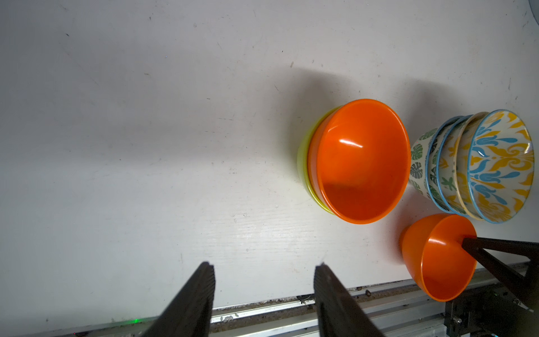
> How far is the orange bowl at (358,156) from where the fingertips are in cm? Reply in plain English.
approx 18.2 centimetres
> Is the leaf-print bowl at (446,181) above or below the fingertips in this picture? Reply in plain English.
The leaf-print bowl at (446,181) appears above the fingertips in the picture.
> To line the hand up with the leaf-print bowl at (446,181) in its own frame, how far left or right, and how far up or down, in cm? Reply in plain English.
Move 21.5 centimetres to the right and 3.0 centimetres down.
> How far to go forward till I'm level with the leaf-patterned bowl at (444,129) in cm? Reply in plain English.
Approx. 17.0 centimetres.
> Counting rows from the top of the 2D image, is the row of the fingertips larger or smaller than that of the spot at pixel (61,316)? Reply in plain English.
The row number is smaller for the fingertips.
